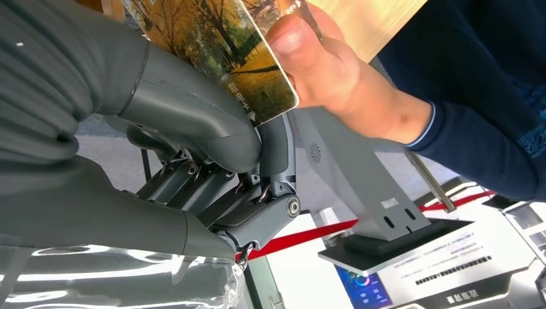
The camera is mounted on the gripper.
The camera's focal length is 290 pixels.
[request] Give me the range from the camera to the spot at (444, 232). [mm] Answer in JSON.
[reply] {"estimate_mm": 772}
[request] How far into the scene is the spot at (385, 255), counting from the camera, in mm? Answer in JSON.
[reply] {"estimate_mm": 728}
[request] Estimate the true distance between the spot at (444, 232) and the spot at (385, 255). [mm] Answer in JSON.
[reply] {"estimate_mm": 189}
